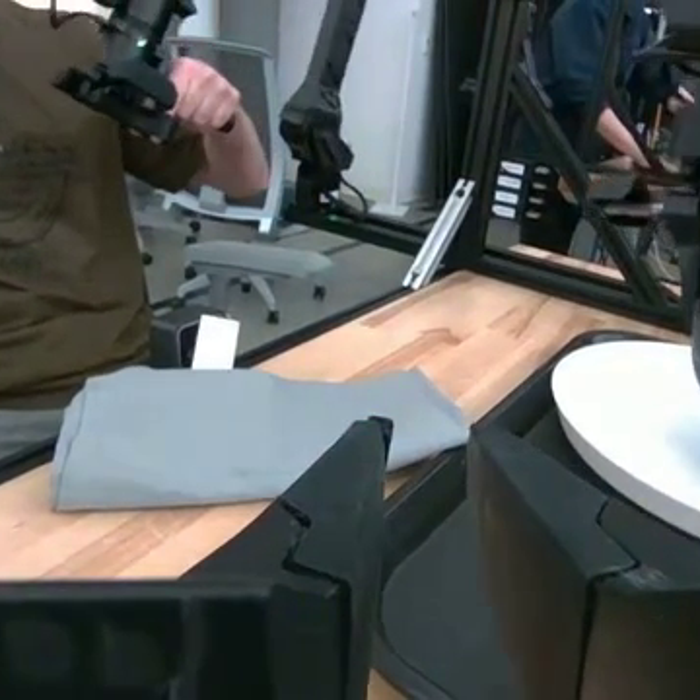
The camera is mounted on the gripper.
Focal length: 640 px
how far ahead of the gripper tips is the plate at (675, 448) along its axis
Answer in m. Tell me briefly.
=> Roughly 0.286 m.
How far should the end effector advance along its axis to be level with the napkin at (249, 432), in m? Tell me briefly.
=> 0.262 m forward.
Determine the left-right offset of the napkin at (249, 432) from the fingertips. Answer in m. Answer in a sentence.
=> I'd say 0.092 m to the left.
